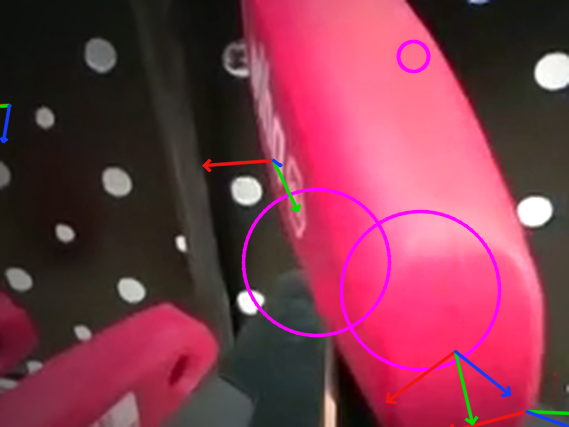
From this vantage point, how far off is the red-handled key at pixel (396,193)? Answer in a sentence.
The range from the camera to the red-handled key at pixel (396,193) is 6.4 centimeters.
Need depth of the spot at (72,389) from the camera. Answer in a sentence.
The depth at the spot at (72,389) is 12.5 centimeters.
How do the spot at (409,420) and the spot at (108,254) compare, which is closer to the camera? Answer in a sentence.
Measured from the camera, the closer of the spot at (409,420) and the spot at (108,254) is the spot at (409,420).
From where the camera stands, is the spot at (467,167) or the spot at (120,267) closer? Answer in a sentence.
Checking the spot at (467,167) against the spot at (120,267), the one with less depth is the spot at (467,167).
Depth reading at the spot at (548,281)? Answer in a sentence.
The spot at (548,281) lies at roughly 14.1 centimeters from the camera.
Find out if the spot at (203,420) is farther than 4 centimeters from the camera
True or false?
true
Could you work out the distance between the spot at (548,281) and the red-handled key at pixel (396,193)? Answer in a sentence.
The distance from the spot at (548,281) to the red-handled key at pixel (396,193) is 8.7 centimeters.
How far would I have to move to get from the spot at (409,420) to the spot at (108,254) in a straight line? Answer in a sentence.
The spot at (409,420) and the spot at (108,254) are 10.4 centimeters apart.
